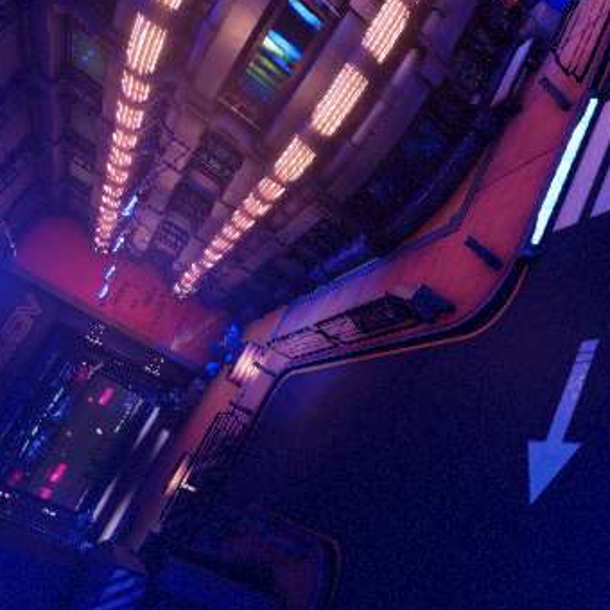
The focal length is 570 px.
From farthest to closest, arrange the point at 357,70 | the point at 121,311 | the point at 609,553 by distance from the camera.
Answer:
the point at 121,311
the point at 357,70
the point at 609,553

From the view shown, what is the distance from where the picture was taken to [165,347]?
36855mm

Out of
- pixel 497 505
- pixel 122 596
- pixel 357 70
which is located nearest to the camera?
pixel 497 505

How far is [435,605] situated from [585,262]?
22.1 ft

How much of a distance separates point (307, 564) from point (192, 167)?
16106mm

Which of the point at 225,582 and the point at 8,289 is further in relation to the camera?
the point at 8,289

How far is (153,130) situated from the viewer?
22.8 meters

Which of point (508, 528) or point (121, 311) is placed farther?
point (121, 311)

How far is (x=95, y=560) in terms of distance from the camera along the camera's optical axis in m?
12.7

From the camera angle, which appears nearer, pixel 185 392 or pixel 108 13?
pixel 108 13

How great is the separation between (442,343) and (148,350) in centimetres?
2845

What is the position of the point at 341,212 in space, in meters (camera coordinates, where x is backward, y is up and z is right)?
(-20.00, 2.96, 1.40)

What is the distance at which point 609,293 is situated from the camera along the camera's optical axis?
9.17 meters

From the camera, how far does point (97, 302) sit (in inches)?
1426

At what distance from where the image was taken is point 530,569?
7192 millimetres

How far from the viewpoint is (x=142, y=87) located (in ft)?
61.8

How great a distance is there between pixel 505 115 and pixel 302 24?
6.43m

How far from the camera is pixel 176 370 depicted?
39.0 meters

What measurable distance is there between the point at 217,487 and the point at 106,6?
15962 mm

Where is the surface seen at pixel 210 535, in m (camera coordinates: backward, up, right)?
(-20.59, -8.41, -3.30)

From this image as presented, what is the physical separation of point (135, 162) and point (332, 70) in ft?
34.3

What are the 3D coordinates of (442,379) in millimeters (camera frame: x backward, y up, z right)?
(-12466, -1698, 3118)

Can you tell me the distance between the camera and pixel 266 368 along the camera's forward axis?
80.0 feet
